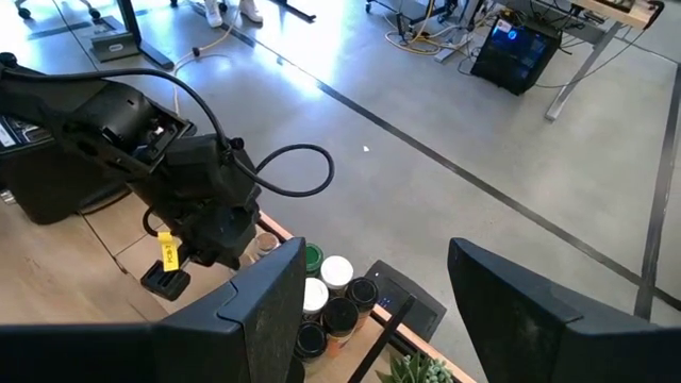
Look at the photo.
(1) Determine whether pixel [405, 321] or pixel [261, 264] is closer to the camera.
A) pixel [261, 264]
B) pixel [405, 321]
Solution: A)
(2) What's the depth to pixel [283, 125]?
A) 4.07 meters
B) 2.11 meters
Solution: B)
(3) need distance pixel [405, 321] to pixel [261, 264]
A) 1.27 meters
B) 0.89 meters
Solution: B)
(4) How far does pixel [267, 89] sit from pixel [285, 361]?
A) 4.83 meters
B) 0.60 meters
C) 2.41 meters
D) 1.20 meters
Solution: C)
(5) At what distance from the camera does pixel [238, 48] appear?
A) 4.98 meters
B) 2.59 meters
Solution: B)
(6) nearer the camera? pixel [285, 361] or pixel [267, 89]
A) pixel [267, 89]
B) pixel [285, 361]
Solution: B)
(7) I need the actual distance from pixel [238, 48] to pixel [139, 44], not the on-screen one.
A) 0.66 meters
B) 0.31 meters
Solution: A)
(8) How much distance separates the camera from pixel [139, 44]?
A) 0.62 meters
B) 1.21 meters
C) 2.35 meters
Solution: C)
